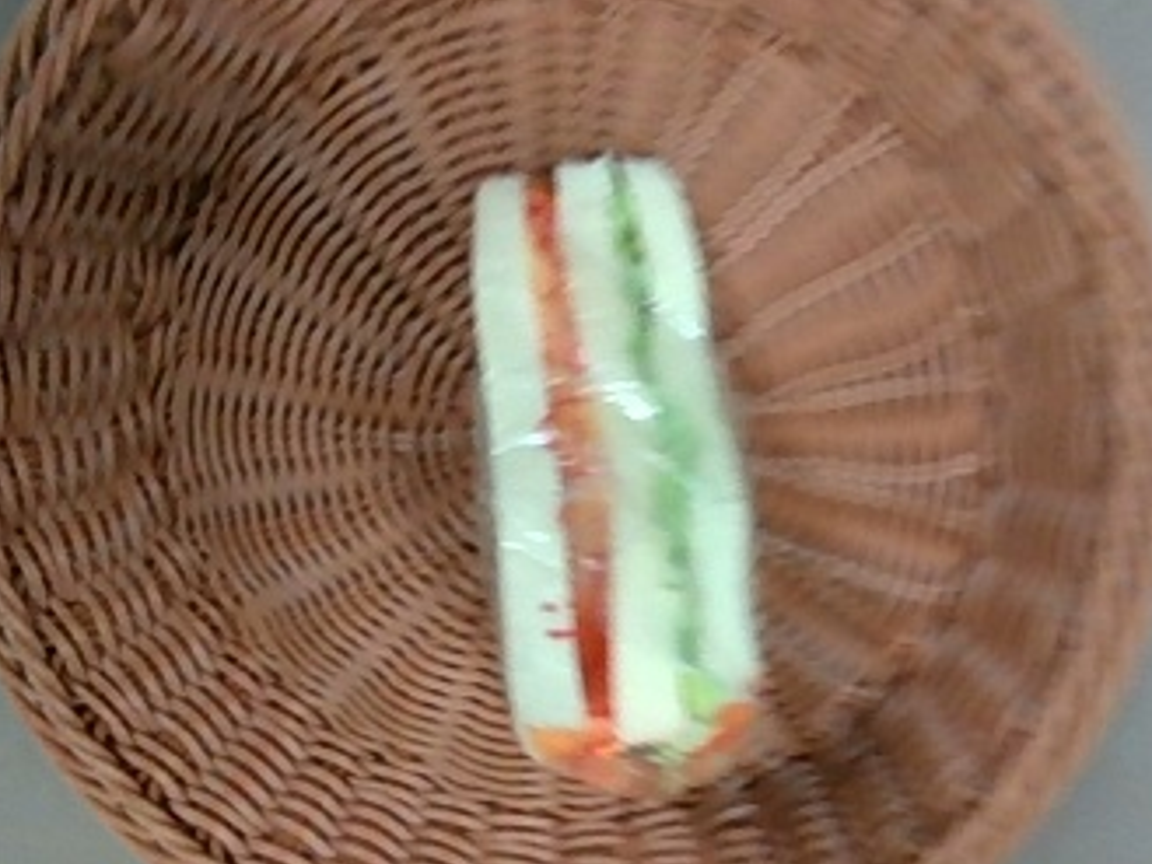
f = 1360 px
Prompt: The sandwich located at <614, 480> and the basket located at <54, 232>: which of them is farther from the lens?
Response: The basket

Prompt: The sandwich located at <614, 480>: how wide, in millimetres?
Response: Around 51 millimetres

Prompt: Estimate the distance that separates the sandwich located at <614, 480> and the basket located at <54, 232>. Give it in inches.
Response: Around 6.2 inches

